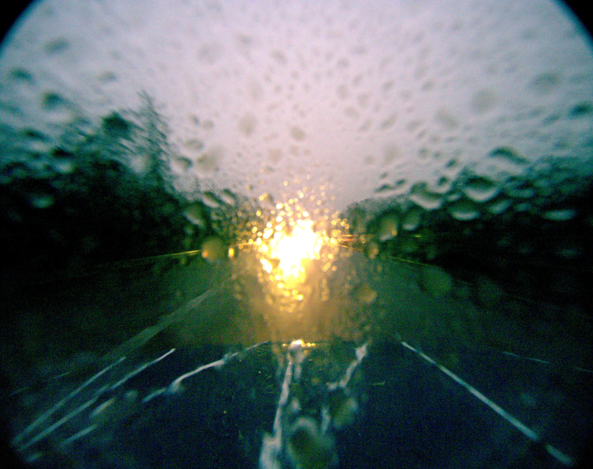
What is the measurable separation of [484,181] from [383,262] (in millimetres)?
56081

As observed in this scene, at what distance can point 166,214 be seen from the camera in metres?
34.1

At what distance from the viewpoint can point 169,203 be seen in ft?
108

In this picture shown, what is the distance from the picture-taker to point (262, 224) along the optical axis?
230 feet

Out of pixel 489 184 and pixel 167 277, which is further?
pixel 489 184

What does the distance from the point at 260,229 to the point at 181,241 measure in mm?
39379

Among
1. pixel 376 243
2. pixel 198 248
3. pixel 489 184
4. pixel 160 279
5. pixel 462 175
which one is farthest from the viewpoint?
pixel 462 175

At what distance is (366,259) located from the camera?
1315 cm

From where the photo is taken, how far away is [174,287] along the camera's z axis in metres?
7.27

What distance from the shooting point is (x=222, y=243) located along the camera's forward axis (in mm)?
32166

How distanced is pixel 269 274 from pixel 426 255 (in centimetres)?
947

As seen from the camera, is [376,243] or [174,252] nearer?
[376,243]

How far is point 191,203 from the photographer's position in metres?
24.2

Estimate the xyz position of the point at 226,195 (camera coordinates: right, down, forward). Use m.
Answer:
(-18.76, -10.81, 54.82)

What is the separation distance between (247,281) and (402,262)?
8441 millimetres

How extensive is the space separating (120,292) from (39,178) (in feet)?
86.7

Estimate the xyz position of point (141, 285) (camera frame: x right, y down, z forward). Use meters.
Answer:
(-5.79, 1.79, 7.73)

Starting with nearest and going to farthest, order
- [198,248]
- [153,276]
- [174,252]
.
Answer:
[153,276]
[174,252]
[198,248]

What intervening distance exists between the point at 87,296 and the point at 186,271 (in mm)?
4474

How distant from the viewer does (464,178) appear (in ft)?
208

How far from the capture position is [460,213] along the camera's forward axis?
51.3 metres

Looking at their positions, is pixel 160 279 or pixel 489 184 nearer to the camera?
pixel 160 279

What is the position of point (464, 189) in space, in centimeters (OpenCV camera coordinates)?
(3402, -962, 4247)
